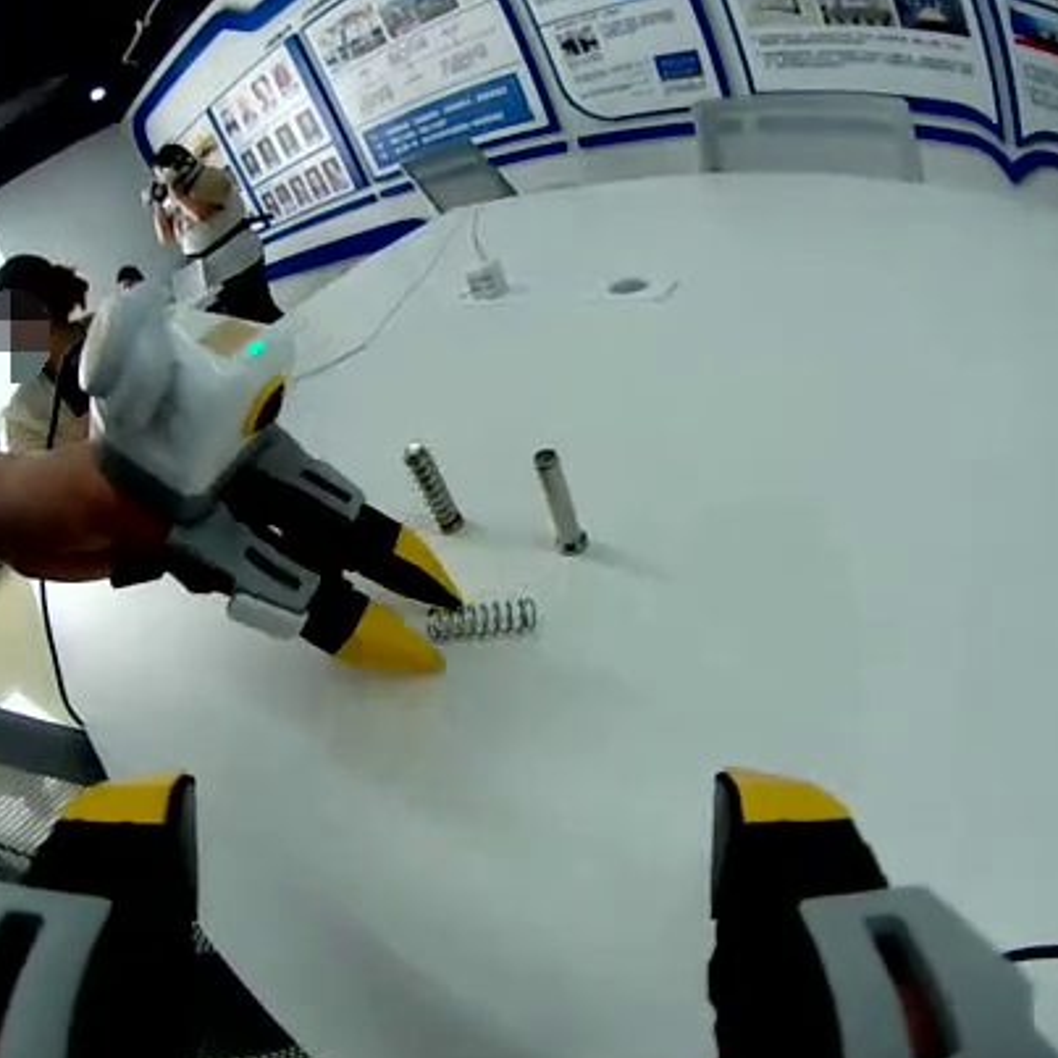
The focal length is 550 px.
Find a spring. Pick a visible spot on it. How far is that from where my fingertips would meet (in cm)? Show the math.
Where the fingertips would meet: pixel (473, 776), depth: about 12.5 cm
Spring: pixel (494, 618), depth: about 25.9 cm
Forward = object depth - fingertip depth = 25.9 - 12.5 = 13.4 cm
Right of the fingertips: about 1.4 cm
Down from the fingertips: about -1.7 cm
Straight-line distance = sqrt(forward^2 + right^2 + down^2) = sqrt(13.4^2 + 1.4^2 + (-1.7)^2) = 13.6 cm
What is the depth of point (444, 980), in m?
0.14
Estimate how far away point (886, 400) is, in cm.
26.0
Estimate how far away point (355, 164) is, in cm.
253.3
